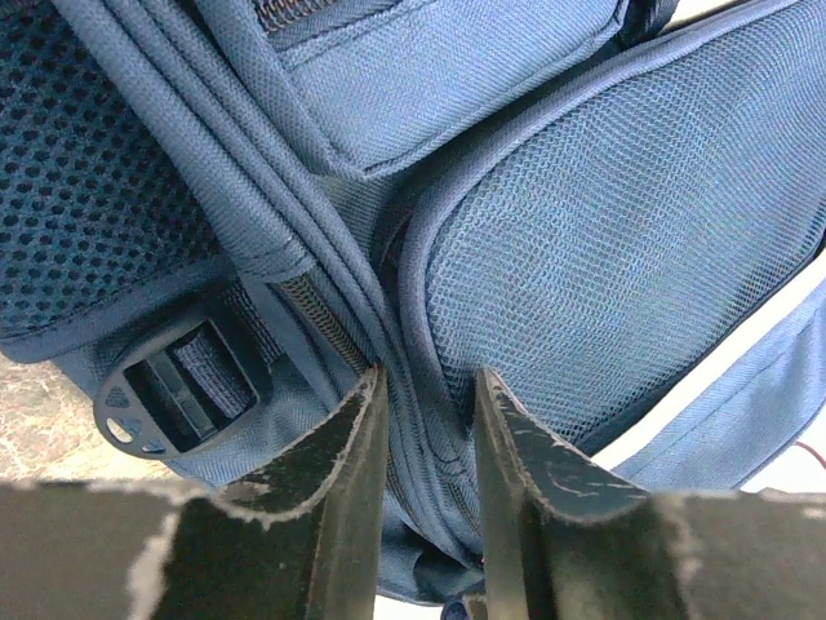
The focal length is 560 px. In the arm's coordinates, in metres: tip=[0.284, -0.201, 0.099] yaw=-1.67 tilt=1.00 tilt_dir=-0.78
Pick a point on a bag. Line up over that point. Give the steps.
Bag: at (239, 199)
Where the gripper would land: (432, 381)
Gap right in the image ≈ -0.049 m
Gap up in the image ≈ 0.047 m
Image right, in the arm's axes = (cos(yaw), sin(yaw)) = (cos(-1.67), sin(-1.67)) = (-0.099, -0.995)
Image up, in the arm's axes = (-sin(yaw), cos(yaw)) = (0.995, -0.099)
Move = gap right × image right + gap up × image up = -0.049 × (-0.099, -0.995) + 0.047 × (0.995, -0.099) = (0.052, 0.044) m
Goal = tip + move = (0.284, -0.201) + (0.052, 0.044) = (0.336, -0.157) m
Distance to move = √(0.052² + 0.044²) = 0.068 m
Lined up before the move (within 0.02 m)? 0.068 ≥ 0.02, so no
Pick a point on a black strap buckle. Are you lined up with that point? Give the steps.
Black strap buckle: at (186, 388)
Where the gripper would land: (432, 381)
Gap right in the image ≈ -0.049 m
Gap up in the image ≈ 0.001 m
Image right, in the arm's axes = (cos(yaw), sin(yaw)) = (cos(-1.67), sin(-1.67)) = (-0.099, -0.995)
Image up, in the arm's axes = (-sin(yaw), cos(yaw)) = (0.995, -0.099)
Move = gap right × image right + gap up × image up = -0.049 × (-0.099, -0.995) + 0.001 × (0.995, -0.099) = (0.006, 0.049) m
Goal = tip + move = (0.284, -0.201) + (0.006, 0.049) = (0.290, -0.152) m
Distance to move = √(0.006² + 0.049²) = 0.049 m
Lined up (within 0.02 m)? 0.049 ≥ 0.02, so no
